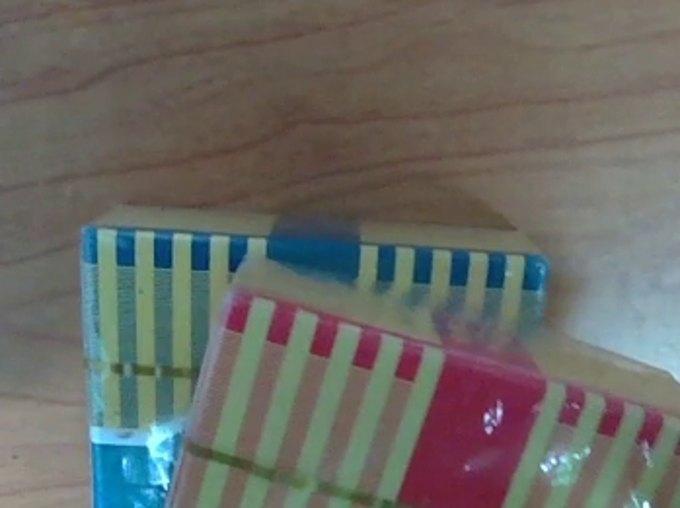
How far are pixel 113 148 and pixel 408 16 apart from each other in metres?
0.050

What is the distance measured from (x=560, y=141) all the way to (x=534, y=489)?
0.057 meters

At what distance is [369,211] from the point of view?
12.4cm

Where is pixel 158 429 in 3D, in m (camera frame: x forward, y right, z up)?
(0.109, -0.026, -0.025)

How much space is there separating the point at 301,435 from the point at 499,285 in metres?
0.036

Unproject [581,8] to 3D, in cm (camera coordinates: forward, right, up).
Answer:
(11.7, 3.7, 3.7)

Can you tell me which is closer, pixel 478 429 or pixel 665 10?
pixel 478 429

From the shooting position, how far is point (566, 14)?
0.117 metres

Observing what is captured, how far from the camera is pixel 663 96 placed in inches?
4.72

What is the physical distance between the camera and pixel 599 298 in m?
0.127

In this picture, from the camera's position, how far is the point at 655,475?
8.9 centimetres

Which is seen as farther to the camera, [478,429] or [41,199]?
[41,199]

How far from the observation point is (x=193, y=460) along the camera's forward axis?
0.090 m

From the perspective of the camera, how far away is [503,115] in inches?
4.75

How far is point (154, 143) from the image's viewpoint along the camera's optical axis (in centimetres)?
12.2

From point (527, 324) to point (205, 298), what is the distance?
0.149ft

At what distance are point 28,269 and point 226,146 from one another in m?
0.039

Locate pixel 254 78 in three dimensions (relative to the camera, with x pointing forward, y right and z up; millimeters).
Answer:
(120, -13, 27)

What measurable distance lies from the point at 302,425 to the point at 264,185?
0.047 m

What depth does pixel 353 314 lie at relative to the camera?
9.0 centimetres
